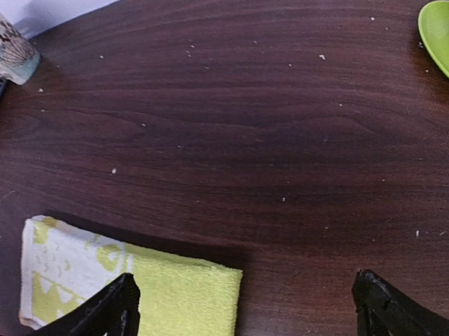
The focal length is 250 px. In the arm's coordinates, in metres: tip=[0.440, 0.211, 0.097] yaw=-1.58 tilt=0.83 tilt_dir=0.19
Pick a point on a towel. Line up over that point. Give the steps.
Towel: pixel (190, 294)
Spot straight below the gripper: (272, 275)
Offset right in the image: about -0.053 m
Offset up in the image: about -0.013 m
Image right, in the arm's axes = (cos(yaw), sin(yaw)) = (cos(-1.58), sin(-1.58)) = (-0.009, -1.000)
Image up, in the arm's axes = (-sin(yaw), cos(yaw)) = (1.000, -0.009)
Move = offset right * image right + offset up * image up = -0.053 * (-0.009, -1.000) + (-0.013) * (1.000, -0.009) = (-0.013, 0.053) m
Goal = tip + move = (0.440, 0.211) + (-0.013, 0.053) = (0.427, 0.264) m
Length of the move = sqrt((-0.013)^2 + 0.053^2) = 0.055 m
Lined up to begin with (within 0.02 m)? 0.055 >= 0.02, so no
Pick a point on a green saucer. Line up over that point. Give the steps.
Green saucer: pixel (441, 42)
Spot straight below the gripper: (272, 275)
Offset right in the image: about 0.195 m
Offset up in the image: about 0.192 m
Image right, in the arm's axes = (cos(yaw), sin(yaw)) = (cos(-1.58), sin(-1.58)) = (-0.009, -1.000)
Image up, in the arm's axes = (-sin(yaw), cos(yaw)) = (1.000, -0.009)
Move = offset right * image right + offset up * image up = 0.195 * (-0.009, -1.000) + 0.192 * (1.000, -0.009) = (0.190, -0.197) m
Goal = tip + move = (0.440, 0.211) + (0.190, -0.197) = (0.630, 0.014) m
Length of the move = sqrt(0.190^2 + (-0.197)^2) = 0.274 m
Lined up to begin with (within 0.02 m)? 0.274 >= 0.02, so no
